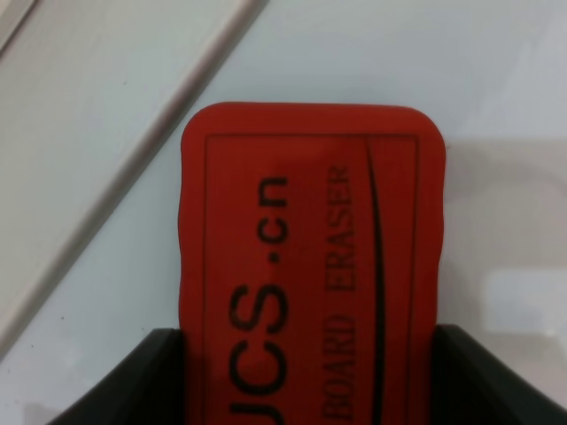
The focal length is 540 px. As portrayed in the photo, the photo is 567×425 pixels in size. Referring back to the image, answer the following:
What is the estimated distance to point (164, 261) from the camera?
0.443 ft

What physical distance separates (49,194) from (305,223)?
0.222ft

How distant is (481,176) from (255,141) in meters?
0.055

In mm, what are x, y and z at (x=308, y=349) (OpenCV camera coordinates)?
(4, 28, 112)

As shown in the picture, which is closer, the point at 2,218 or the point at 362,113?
the point at 362,113

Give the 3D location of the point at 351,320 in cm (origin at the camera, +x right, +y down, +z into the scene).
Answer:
(1.3, 2.2, 11.2)

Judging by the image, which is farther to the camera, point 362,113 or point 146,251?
point 146,251

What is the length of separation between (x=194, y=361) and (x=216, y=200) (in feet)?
0.113

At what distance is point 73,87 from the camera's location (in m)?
0.132

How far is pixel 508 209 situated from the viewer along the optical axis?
12.8 cm

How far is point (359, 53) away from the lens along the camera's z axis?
0.128 meters

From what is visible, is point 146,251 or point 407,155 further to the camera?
point 146,251

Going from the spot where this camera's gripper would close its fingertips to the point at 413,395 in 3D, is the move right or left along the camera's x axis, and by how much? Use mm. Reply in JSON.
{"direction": "right", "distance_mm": 23}

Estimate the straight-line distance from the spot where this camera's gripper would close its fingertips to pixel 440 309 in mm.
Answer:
35

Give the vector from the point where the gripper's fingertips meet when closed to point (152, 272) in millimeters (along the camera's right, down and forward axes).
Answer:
(-38, -16, 12)

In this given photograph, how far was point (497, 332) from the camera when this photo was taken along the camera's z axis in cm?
13.0

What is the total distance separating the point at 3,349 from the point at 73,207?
0.042 m

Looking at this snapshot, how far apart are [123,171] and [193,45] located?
35 millimetres

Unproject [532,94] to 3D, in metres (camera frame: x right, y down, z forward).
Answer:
(0.056, -0.028, 0.125)

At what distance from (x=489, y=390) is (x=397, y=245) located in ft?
0.107

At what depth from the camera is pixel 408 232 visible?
0.110 metres

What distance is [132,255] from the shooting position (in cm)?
13.6

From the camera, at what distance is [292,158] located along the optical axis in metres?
0.110

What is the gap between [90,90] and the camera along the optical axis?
0.132 meters
